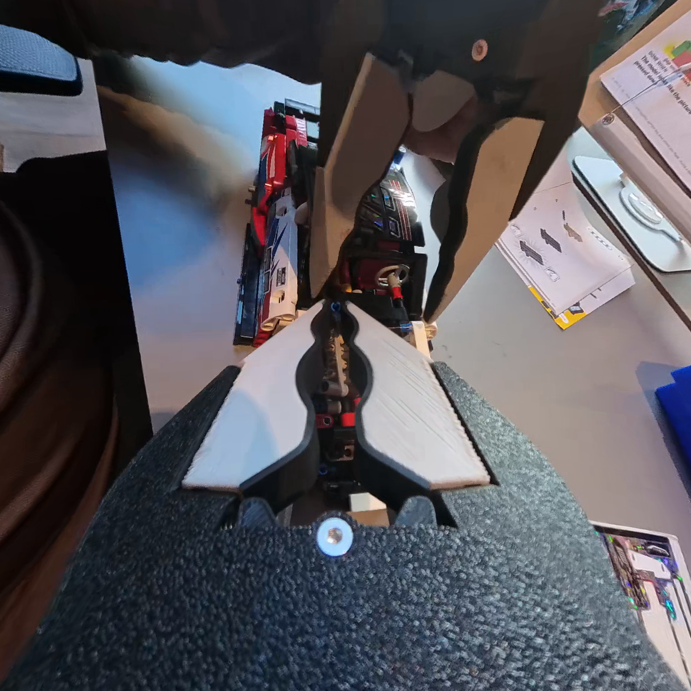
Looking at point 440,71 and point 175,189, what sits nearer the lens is point 440,71.
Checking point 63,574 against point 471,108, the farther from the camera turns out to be point 63,574.
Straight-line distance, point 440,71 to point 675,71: 18 inches.
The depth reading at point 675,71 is 14 inches.
